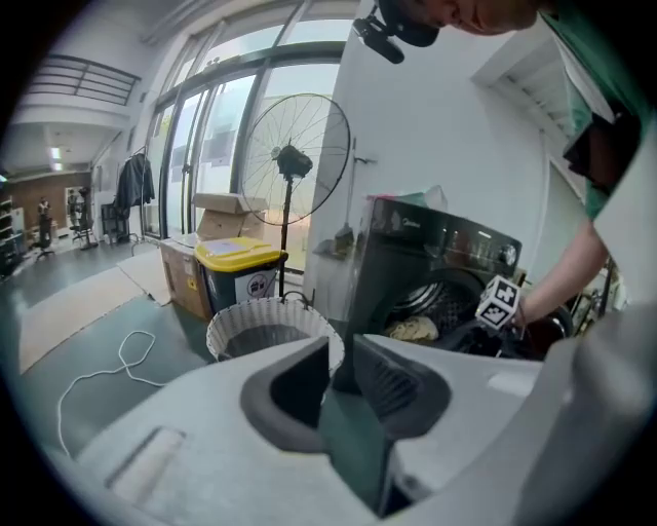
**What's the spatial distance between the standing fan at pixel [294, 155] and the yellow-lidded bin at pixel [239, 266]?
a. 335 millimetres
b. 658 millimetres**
b. 658 millimetres

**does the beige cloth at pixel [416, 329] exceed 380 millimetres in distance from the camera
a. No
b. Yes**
b. Yes

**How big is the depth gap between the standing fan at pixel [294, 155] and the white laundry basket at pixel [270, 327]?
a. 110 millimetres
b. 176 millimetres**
a. 110 millimetres

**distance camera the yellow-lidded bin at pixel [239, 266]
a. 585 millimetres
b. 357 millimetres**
a. 585 millimetres

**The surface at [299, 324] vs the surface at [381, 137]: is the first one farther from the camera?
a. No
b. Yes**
a. No

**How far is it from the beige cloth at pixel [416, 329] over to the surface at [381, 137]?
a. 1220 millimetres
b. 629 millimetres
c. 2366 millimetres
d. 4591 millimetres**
a. 1220 millimetres

